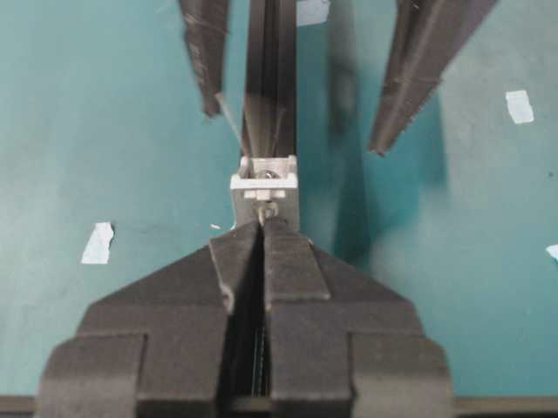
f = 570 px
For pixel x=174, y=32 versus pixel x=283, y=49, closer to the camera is pixel x=283, y=49.
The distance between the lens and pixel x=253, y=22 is 23.1 cm.
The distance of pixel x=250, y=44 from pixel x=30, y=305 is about 13.1 cm.
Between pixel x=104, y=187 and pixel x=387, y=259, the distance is 12.0 cm.
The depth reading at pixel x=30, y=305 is 21.3 cm.
